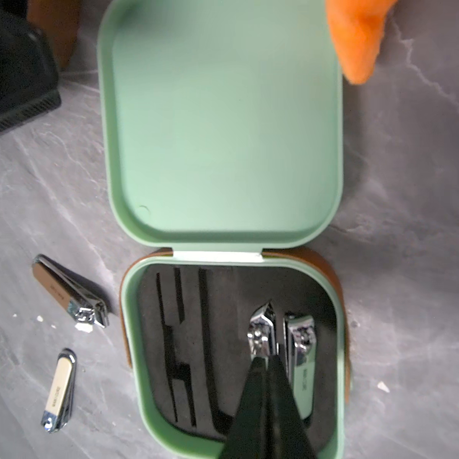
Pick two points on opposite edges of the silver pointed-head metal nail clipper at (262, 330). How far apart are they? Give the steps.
Actual span ≈ 1.4 cm
Endpoints: (247, 332), (275, 330)
Apparent span = √((275 − 247)² + (332 − 330)²) = 28 px
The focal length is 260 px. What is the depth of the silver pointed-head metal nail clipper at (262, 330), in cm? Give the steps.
Distance from the camera = focal length × actual span ÷ apparent span = 260 × 1.4 ÷ 28 = 13.0 cm
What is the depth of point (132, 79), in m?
0.12
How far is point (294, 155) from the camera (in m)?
0.11
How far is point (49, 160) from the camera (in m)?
0.15
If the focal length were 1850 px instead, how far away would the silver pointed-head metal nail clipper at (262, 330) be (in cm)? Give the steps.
Distance from the camera = focal length × actual span ÷ apparent span = 1850 × 1.4 ÷ 28 = 92.5 cm
